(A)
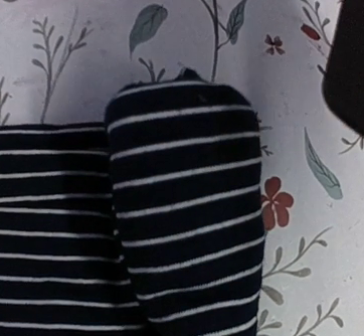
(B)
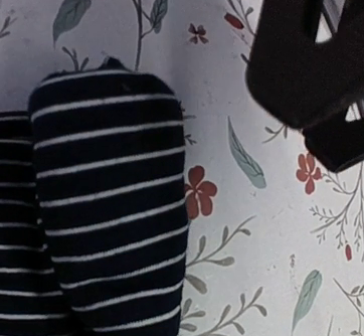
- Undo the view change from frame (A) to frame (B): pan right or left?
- left
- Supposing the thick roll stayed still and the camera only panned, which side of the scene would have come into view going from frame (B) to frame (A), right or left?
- left
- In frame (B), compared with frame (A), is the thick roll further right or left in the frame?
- left
